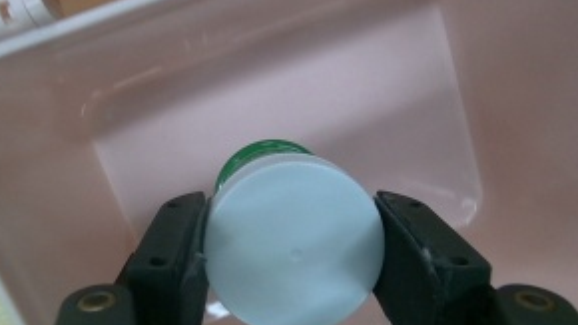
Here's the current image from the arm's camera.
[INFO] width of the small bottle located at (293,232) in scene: 4 cm
